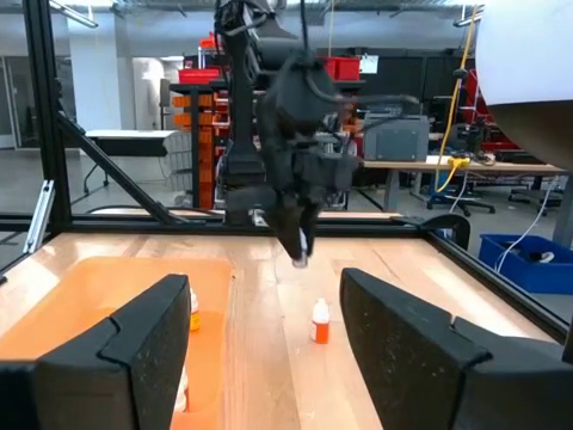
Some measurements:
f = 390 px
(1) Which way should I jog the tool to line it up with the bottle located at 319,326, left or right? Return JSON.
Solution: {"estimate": "right"}
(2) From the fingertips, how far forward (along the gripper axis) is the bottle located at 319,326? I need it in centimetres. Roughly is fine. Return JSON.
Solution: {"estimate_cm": 26}
